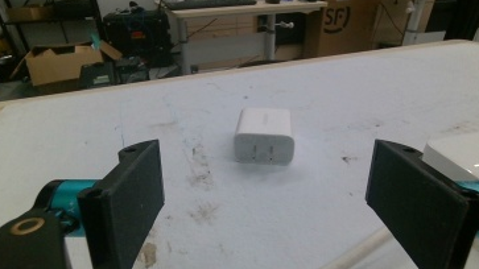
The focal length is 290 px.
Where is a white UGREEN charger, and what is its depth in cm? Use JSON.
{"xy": [264, 141], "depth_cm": 22.0}
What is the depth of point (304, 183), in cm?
21.2
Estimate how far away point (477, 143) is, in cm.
19.9
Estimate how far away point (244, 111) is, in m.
0.251
